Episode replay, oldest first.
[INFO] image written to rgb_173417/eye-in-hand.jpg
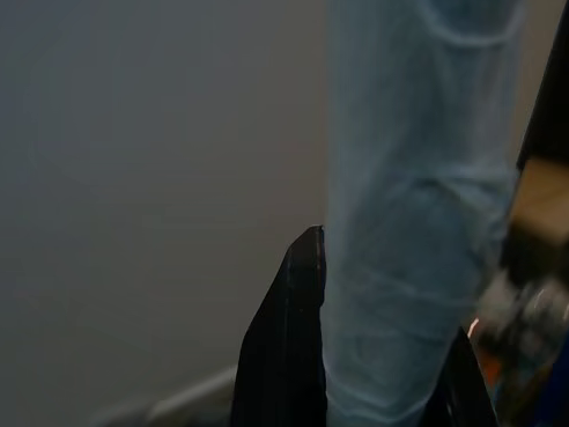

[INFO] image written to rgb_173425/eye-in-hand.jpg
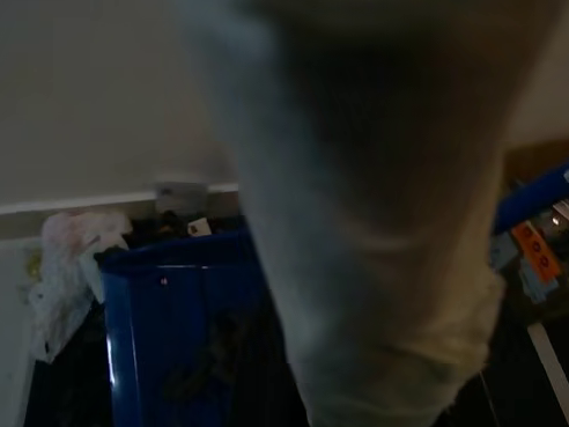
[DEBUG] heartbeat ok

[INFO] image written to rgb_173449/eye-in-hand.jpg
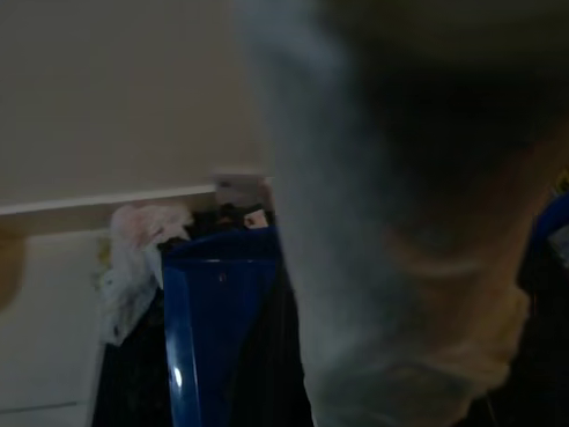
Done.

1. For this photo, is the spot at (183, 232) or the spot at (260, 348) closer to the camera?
the spot at (260, 348)
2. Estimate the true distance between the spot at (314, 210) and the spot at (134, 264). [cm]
73.6 cm
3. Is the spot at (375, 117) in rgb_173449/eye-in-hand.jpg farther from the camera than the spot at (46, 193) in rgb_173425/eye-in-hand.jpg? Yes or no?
no
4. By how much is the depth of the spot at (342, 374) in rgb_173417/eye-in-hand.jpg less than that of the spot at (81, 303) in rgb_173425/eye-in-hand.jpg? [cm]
65.9 cm
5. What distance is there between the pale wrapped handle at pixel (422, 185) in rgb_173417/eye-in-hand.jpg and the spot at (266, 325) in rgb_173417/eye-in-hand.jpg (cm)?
3.6 cm
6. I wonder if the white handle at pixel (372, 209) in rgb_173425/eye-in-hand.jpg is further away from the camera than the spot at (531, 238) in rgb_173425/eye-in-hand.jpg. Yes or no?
no
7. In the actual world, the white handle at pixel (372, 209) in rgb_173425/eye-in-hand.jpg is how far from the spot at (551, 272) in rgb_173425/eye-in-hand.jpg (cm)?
70.9 cm
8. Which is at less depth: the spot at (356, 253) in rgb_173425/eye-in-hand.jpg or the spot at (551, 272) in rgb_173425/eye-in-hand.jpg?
the spot at (356, 253) in rgb_173425/eye-in-hand.jpg
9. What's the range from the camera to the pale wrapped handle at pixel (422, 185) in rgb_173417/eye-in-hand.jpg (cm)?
5.5 cm
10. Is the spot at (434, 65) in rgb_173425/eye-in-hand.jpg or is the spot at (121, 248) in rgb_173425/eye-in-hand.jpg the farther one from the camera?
the spot at (121, 248) in rgb_173425/eye-in-hand.jpg
